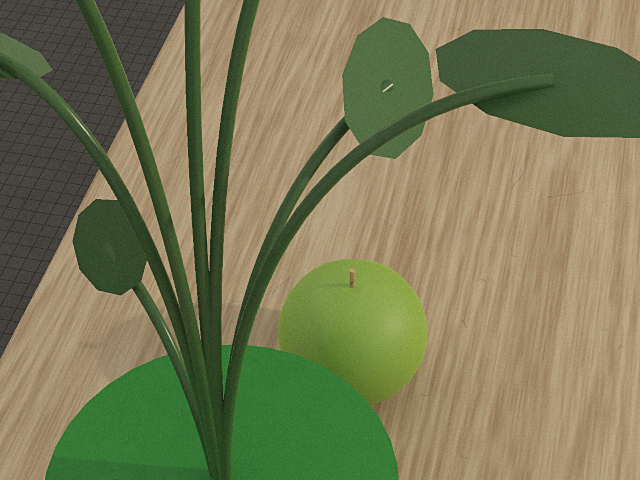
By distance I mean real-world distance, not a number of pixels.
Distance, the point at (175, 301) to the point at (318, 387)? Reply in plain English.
The 3D distance between the point at (175, 301) and the point at (318, 387) comes to 0.106 meters.

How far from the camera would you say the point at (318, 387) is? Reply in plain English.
Seen from the camera, the point at (318, 387) lies at a depth of 0.485 meters.

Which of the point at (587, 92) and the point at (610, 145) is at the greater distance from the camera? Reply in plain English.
Depth comparison of the point at (587, 92) and the point at (610, 145): the farther is the point at (610, 145).

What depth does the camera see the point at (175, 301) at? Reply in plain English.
Measured from the camera, the point at (175, 301) is 0.395 meters away.

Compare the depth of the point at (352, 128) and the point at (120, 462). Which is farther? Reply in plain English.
Ranking the point at (352, 128) and the point at (120, 462) by depth, the farther comes out as the point at (120, 462).

